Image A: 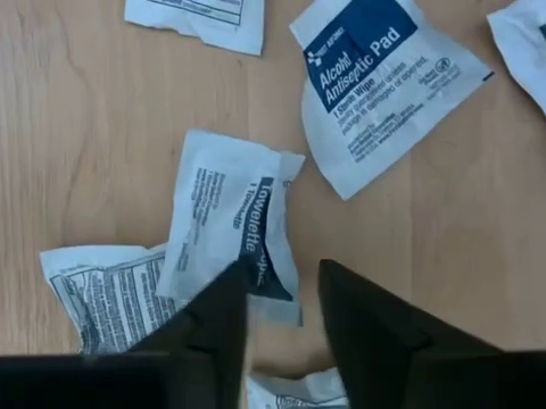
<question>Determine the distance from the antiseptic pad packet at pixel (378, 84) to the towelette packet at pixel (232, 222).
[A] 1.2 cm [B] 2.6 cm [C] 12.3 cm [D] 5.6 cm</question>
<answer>[D]</answer>
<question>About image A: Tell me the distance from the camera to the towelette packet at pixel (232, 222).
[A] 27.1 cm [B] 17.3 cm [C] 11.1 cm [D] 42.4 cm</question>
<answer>[C]</answer>
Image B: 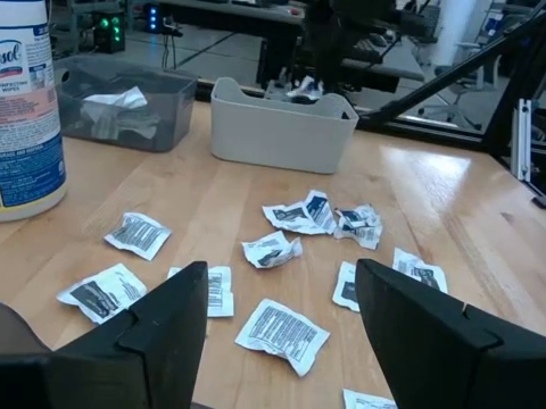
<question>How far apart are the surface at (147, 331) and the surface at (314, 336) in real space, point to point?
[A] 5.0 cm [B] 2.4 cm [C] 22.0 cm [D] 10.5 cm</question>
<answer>[C]</answer>
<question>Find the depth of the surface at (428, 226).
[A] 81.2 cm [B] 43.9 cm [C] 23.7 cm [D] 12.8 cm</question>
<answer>[B]</answer>
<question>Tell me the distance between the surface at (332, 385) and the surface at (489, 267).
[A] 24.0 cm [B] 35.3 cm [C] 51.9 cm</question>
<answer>[A]</answer>
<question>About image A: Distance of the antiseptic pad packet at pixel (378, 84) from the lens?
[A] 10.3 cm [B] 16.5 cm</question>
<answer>[A]</answer>
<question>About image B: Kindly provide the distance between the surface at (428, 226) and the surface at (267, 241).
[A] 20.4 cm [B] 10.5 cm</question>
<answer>[A]</answer>
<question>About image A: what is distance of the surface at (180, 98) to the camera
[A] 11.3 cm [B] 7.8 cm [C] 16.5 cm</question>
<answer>[A]</answer>
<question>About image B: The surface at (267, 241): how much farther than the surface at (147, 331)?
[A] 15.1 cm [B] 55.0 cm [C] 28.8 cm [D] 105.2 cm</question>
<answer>[C]</answer>
